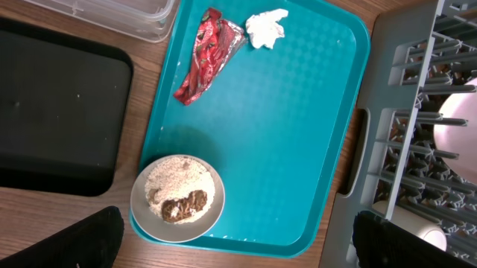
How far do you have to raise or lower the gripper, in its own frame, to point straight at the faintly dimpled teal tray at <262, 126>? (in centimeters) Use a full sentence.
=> The TCP, moving up or down in the tool frame to center on the faintly dimpled teal tray at <262, 126>, needs to go 8.5 centimeters down.
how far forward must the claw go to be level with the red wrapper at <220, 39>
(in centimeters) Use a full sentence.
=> In the pointing direction, the distance still to close between the jaws and the red wrapper at <220, 39> is 28.1 centimeters.
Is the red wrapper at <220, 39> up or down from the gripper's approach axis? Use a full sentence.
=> In the gripper's own frame, the vertical direction toward the red wrapper at <220, 39> is up.
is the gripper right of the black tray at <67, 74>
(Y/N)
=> Y
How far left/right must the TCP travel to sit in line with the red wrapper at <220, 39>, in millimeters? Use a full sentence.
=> I need to move sideways to line up with the red wrapper at <220, 39>, and the move is 25 millimeters to the left.
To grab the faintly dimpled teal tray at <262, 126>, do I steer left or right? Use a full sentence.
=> The lateral correction needed for the faintly dimpled teal tray at <262, 126> is to the right.
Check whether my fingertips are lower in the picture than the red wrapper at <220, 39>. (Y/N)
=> Y.
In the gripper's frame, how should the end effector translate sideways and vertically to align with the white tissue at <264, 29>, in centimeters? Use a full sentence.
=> The in-plane displacement from the gripper axis to the white tissue at <264, 29> amounts to 3.5 centimeters to the right and 5.6 centimeters up.
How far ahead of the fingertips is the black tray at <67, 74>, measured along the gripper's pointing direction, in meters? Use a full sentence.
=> Depth-wise, along the approach, the black tray at <67, 74> lies in front of the fingers by 0.239 meters.
